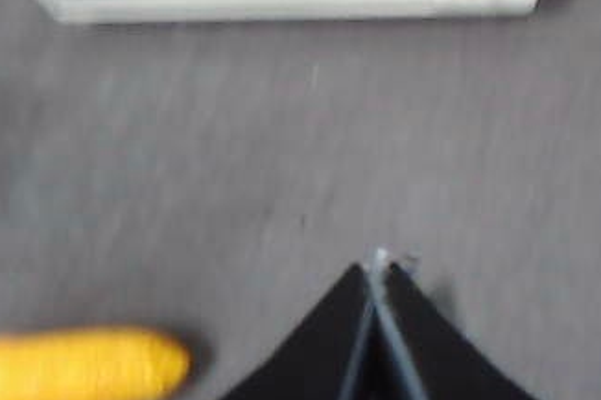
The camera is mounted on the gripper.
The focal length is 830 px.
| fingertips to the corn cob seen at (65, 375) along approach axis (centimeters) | 23.8 |
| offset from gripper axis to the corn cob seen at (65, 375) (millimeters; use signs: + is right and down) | (-160, 204) |
